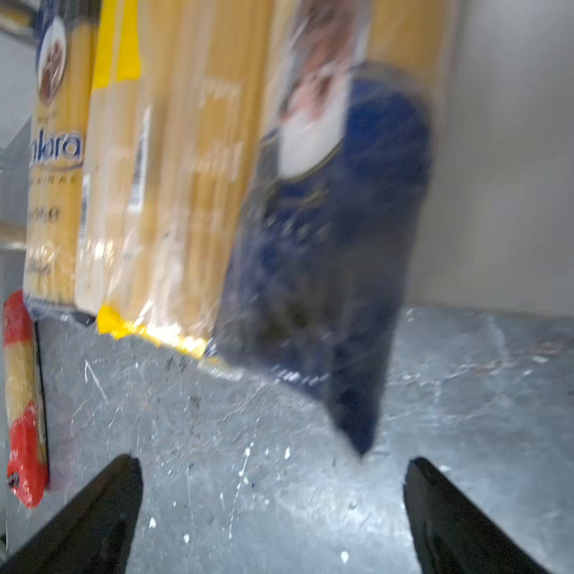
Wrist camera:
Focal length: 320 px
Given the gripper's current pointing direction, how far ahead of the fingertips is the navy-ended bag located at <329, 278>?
1.9 cm from the fingertips.

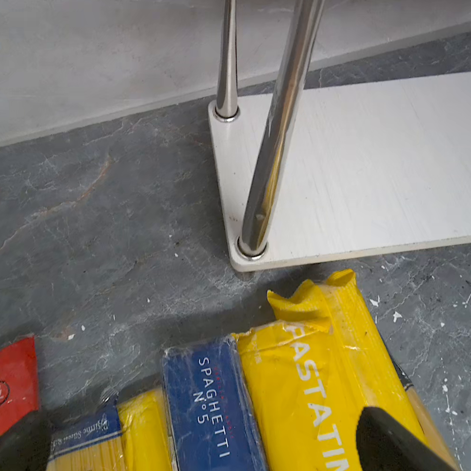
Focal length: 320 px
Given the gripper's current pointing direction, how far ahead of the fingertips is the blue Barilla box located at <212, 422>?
10.1 cm from the fingertips.

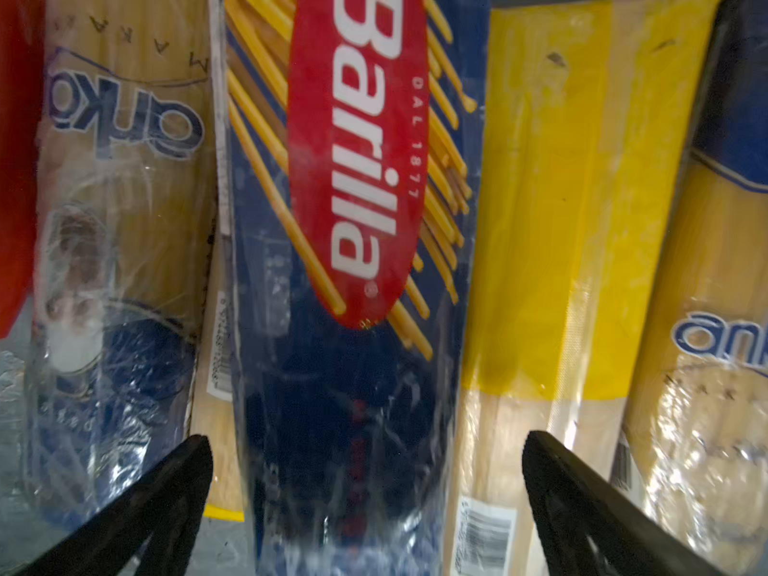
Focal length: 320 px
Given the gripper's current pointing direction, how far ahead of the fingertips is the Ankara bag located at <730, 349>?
4.1 cm from the fingertips.

